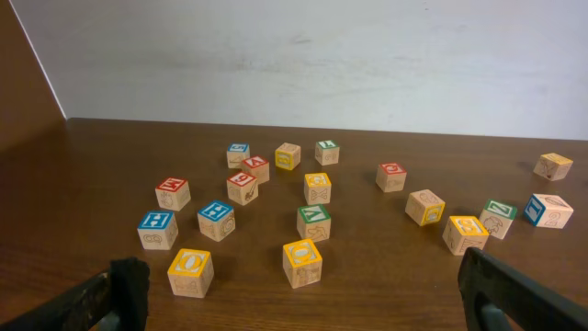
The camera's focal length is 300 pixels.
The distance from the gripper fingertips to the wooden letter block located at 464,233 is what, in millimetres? 287 mm
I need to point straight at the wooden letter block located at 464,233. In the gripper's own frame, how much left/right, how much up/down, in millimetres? 181 mm right, then 130 mm down
